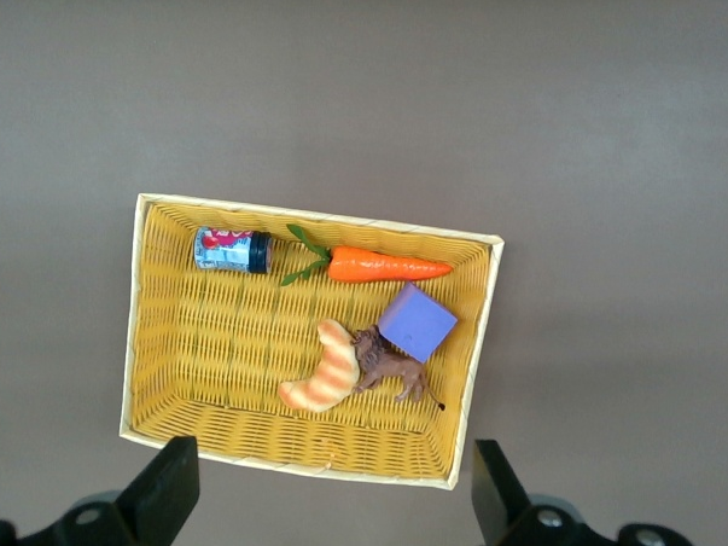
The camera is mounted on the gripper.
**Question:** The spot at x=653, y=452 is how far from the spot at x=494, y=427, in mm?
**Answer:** 207 millimetres.

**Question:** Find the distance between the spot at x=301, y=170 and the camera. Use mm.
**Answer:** 551 millimetres.

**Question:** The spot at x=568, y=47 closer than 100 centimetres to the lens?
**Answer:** Yes.

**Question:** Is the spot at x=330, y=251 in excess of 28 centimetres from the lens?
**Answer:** Yes.

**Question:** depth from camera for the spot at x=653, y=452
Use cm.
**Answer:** 57.7 centimetres.

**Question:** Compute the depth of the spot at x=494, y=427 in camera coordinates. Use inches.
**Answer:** 22.8 inches.

